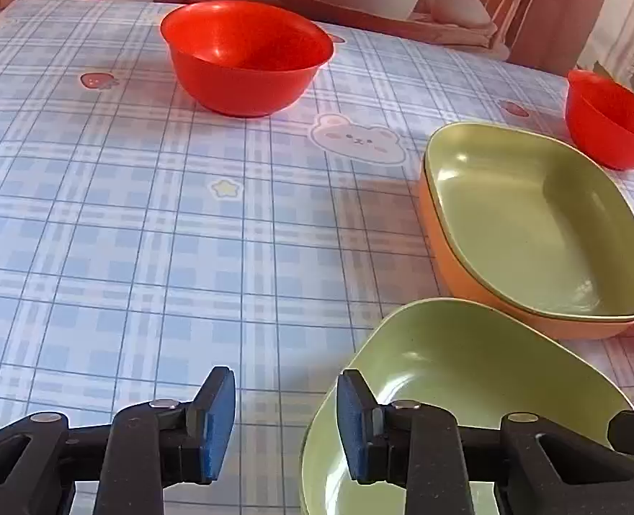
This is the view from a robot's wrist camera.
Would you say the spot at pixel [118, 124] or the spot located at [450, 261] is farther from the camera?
spot at pixel [118, 124]
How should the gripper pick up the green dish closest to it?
It should pinch the dish gently by its thin rim, with one finger inside and one outside, and keep it level while lifting.
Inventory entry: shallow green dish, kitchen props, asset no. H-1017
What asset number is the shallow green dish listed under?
The shallow green dish is listed under asset number H-1017.
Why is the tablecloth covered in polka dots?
It isn't polka-dotted; it has a blue and white plaid pattern with little cartoon pictures on it.
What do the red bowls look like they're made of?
They seem to be made of plastic.
